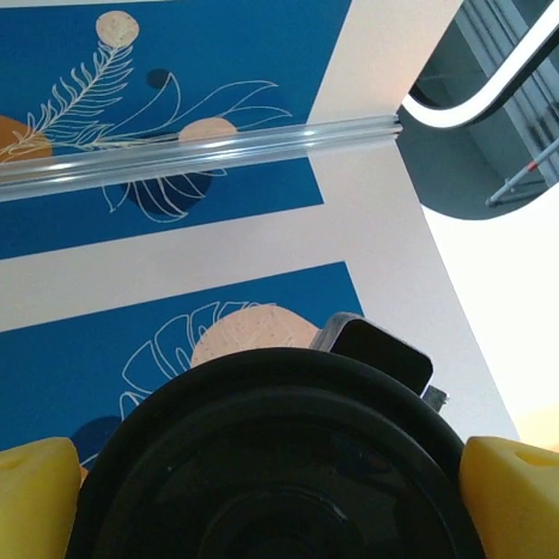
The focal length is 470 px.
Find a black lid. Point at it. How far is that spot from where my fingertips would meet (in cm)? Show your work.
Where the fingertips would meet: at (269, 461), depth ≈ 9.4 cm
Black lid: at (278, 461), depth ≈ 9.3 cm
Ahead = object depth − fingertip depth = 9.3 − 9.4 = -0.1 cm
Right of the fingertips ≈ 0.2 cm
Down from the fingertips ≈ 0.0 cm
Total distance = √(ahead² + right² + down²) = √((-0.1)² + 0.2² + 0.0²) = 0.2 cm
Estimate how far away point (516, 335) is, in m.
1.284
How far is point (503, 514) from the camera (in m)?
0.079
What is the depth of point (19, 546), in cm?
7.4
